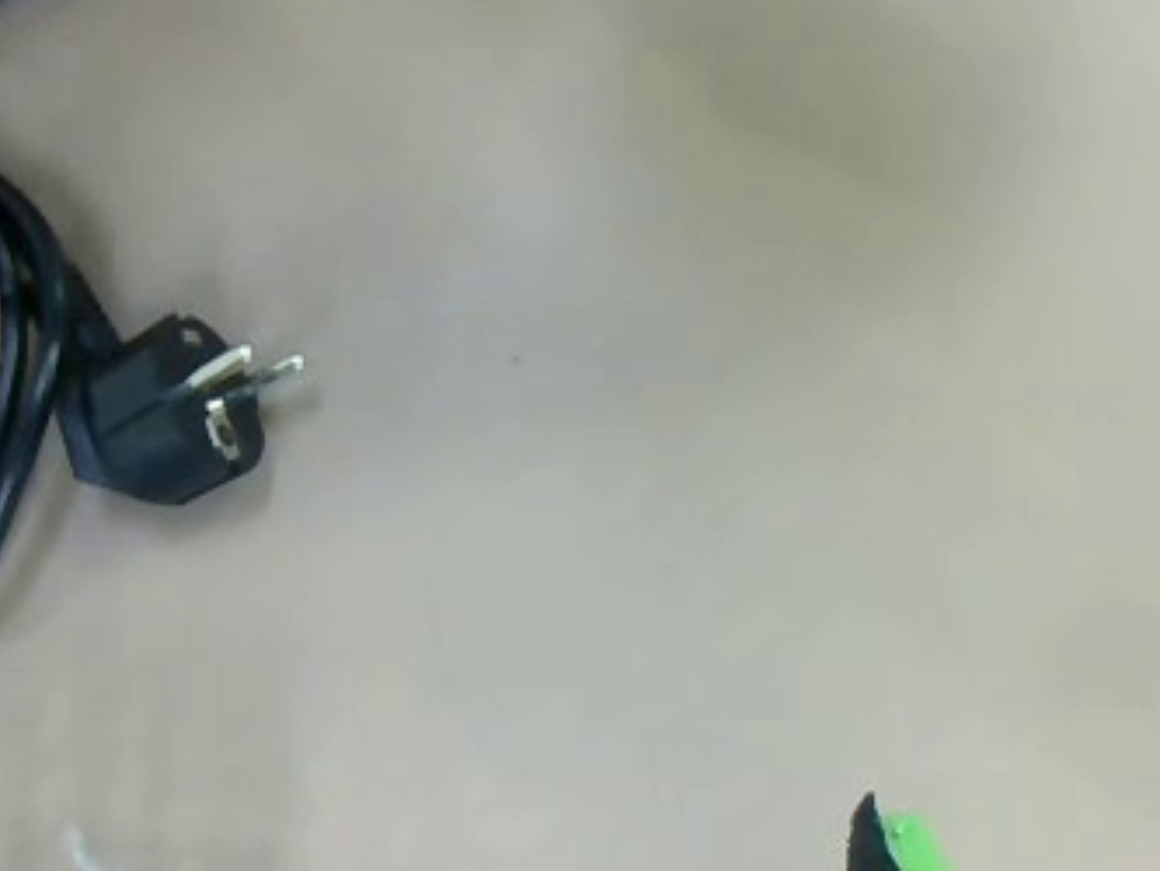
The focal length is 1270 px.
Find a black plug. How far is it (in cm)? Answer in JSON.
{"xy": [165, 412], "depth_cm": 25.2}
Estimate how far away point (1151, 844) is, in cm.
27.5
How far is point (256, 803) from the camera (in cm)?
28.3
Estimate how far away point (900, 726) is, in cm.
27.7
